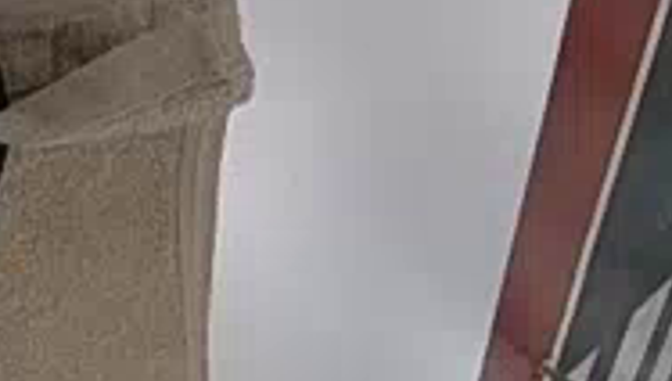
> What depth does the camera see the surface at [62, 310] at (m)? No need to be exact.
0.28 m
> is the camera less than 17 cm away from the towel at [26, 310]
no
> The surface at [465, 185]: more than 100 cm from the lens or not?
no
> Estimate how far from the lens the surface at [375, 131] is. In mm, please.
372 mm
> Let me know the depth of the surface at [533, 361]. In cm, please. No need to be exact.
365 cm
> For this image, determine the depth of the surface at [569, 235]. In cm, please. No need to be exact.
328 cm
